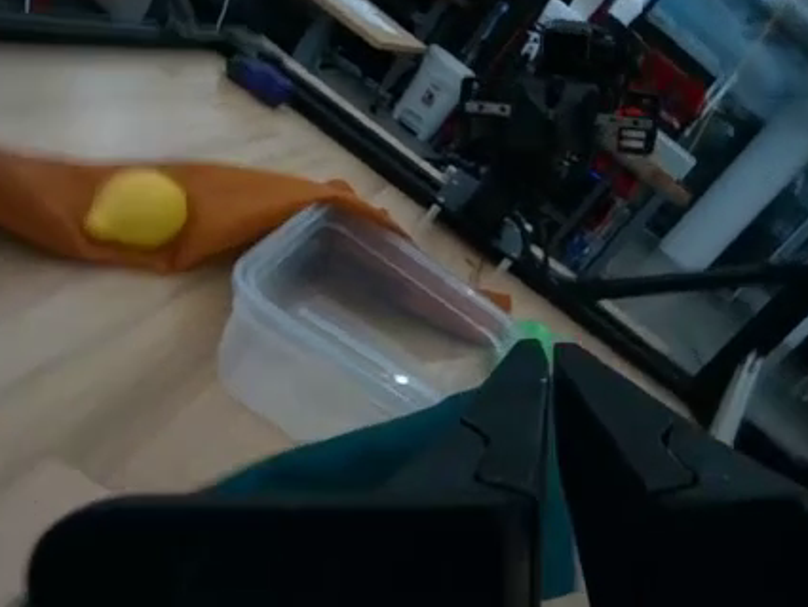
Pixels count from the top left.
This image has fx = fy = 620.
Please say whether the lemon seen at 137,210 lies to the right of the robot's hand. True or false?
false
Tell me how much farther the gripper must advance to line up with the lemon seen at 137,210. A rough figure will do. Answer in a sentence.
That'd be 0.23 m.
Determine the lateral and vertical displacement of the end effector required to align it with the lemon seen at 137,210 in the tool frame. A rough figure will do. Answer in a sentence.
It's 0.21 m to the left and 0.03 m down.
